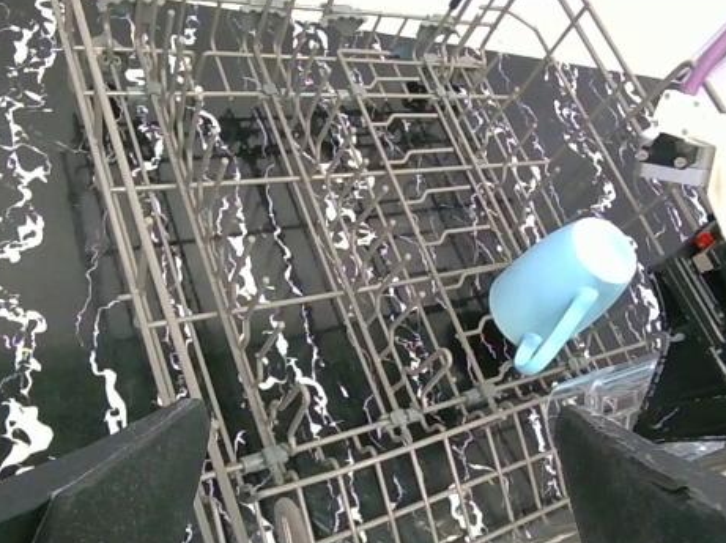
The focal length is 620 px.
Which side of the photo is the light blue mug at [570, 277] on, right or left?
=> right
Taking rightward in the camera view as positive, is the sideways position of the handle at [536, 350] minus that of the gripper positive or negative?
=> positive
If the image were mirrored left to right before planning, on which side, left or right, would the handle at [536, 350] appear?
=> left
